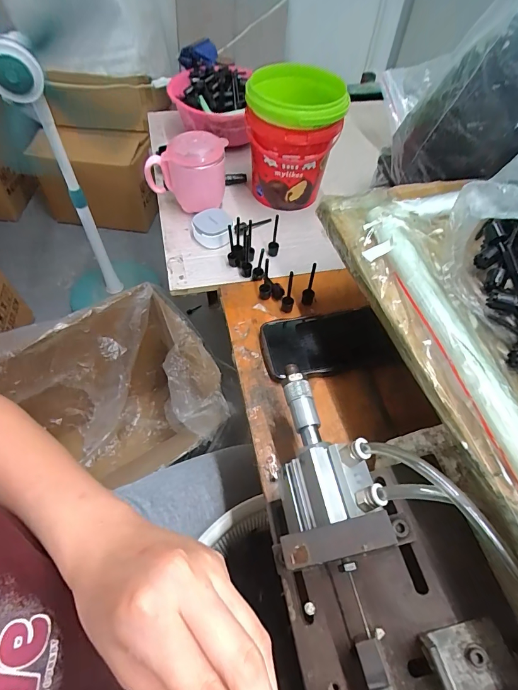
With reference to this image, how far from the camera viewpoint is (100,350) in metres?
0.85

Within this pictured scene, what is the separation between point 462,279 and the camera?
30.2cm

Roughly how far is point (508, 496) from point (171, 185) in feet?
1.70

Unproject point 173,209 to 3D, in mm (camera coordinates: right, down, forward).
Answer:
(-131, -208, 566)

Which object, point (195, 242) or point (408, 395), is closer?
point (408, 395)

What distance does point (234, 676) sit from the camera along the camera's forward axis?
0.15m

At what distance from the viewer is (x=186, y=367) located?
75.7 centimetres

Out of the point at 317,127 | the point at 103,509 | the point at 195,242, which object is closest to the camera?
the point at 103,509

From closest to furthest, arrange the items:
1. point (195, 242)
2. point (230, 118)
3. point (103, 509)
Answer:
point (103, 509) → point (195, 242) → point (230, 118)

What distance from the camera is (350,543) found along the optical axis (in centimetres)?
22.6

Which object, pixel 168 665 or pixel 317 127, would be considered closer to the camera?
pixel 168 665

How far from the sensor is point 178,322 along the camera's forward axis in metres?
0.78

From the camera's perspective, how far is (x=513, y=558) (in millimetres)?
210

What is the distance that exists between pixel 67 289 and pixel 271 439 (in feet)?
4.36

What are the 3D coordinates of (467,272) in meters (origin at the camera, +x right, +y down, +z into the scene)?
(0.178, -0.062, 0.313)

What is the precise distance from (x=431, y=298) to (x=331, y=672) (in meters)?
0.28

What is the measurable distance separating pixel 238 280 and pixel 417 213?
9.12 inches

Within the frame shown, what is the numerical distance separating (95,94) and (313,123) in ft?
2.38

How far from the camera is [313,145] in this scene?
0.48 meters

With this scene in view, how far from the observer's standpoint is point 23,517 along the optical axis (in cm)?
22.3

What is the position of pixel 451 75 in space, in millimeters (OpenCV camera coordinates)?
(193, -270, 368)

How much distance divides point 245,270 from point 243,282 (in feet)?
0.06

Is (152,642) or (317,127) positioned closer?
(152,642)
